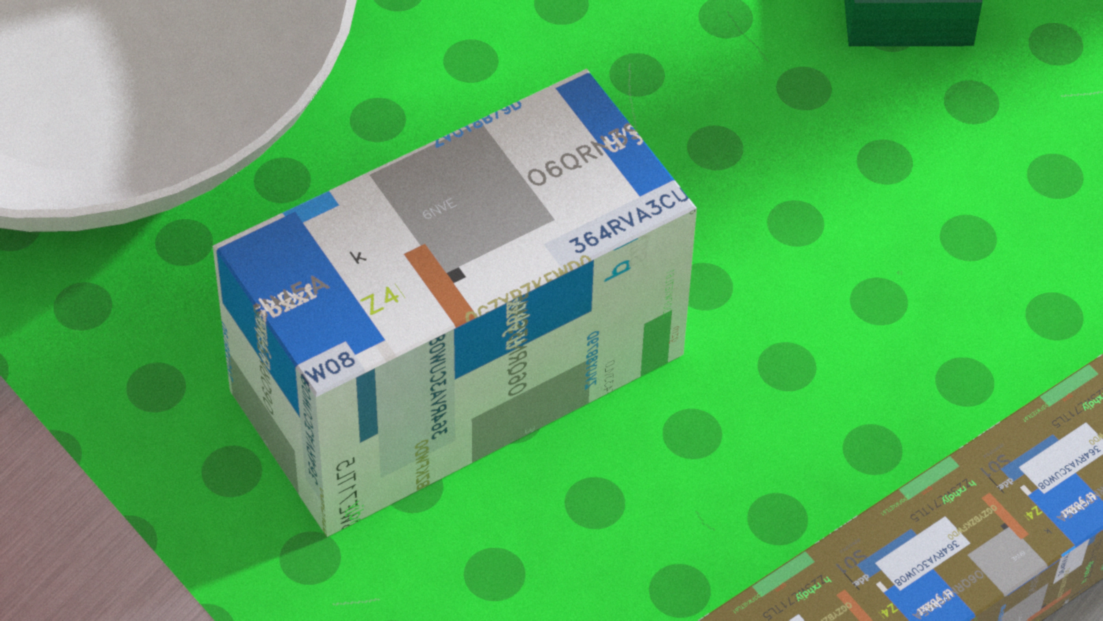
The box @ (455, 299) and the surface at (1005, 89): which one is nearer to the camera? The box @ (455, 299)
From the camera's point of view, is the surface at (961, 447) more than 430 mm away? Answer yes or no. Yes
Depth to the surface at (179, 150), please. 1040 mm
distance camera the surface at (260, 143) 983 mm
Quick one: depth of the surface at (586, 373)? 979 mm
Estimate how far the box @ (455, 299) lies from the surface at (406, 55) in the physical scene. 171 mm
